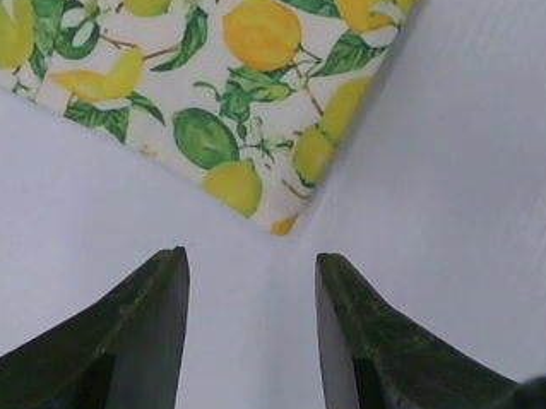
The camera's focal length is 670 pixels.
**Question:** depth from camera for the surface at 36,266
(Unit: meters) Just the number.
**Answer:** 0.252

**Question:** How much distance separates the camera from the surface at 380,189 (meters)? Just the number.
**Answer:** 0.203

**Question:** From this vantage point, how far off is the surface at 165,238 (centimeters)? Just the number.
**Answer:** 23.1

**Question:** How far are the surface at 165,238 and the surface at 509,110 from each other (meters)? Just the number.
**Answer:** 0.119

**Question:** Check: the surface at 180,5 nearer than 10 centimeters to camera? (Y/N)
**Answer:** N

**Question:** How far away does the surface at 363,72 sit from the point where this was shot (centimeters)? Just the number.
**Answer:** 19.3

